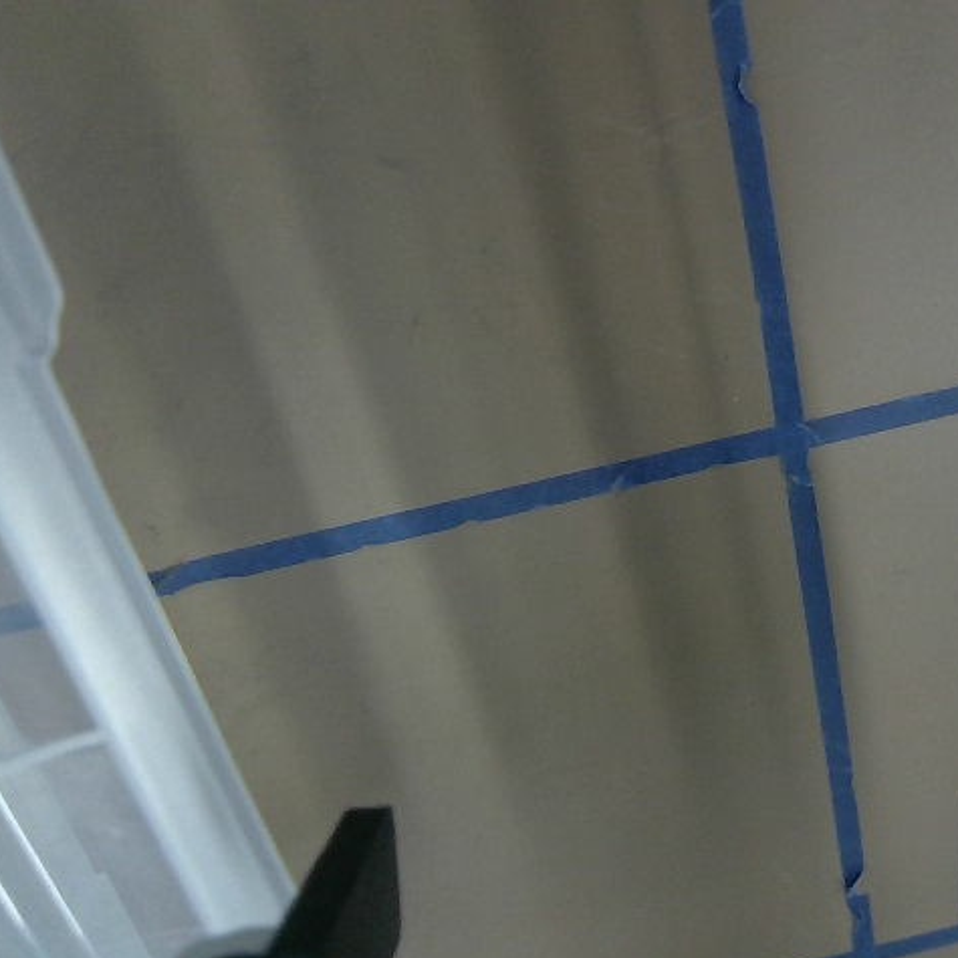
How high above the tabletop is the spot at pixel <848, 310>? 0.0 centimetres
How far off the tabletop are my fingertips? 17.2 centimetres
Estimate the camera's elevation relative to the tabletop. 30.3 centimetres
